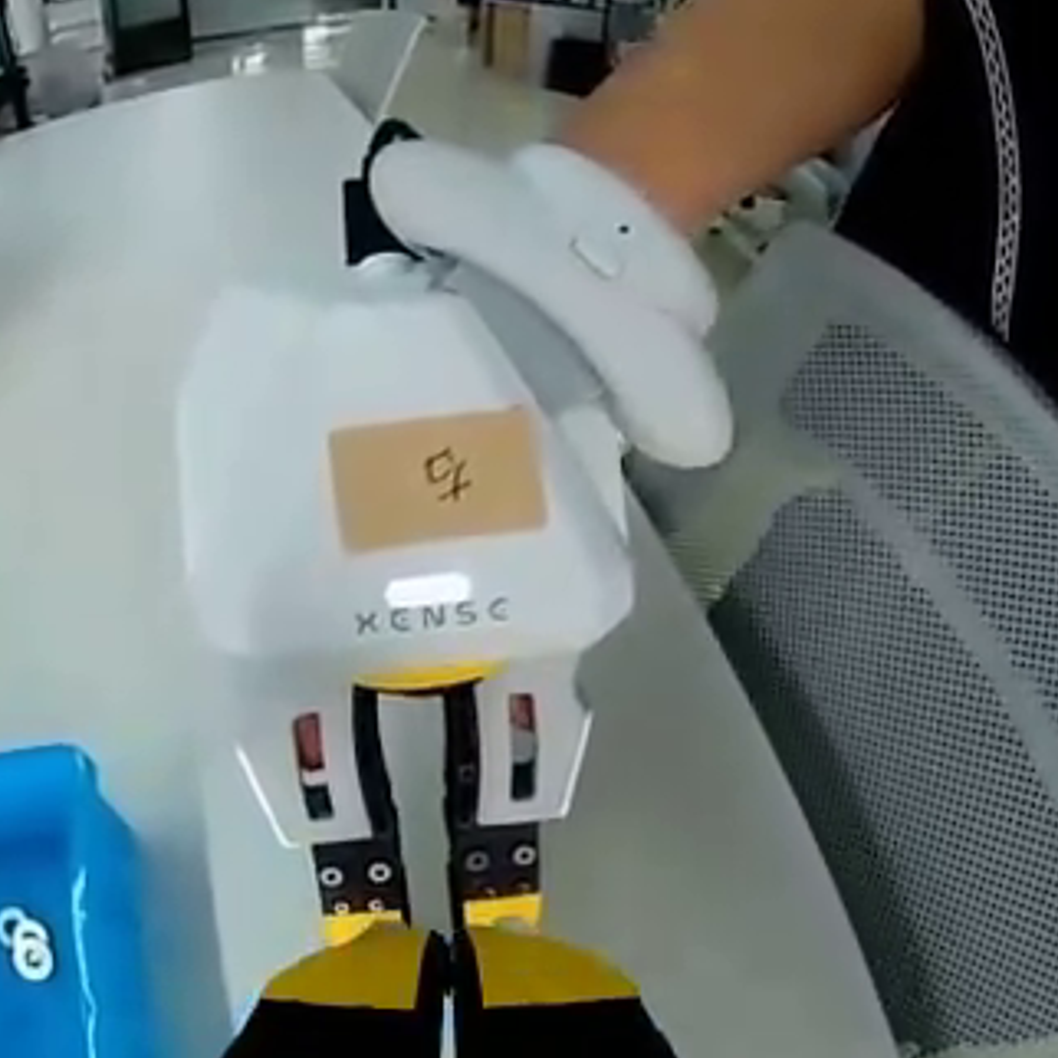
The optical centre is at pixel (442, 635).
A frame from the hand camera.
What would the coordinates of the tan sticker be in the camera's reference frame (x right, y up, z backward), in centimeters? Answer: (-0.3, 1.7, -8.3)
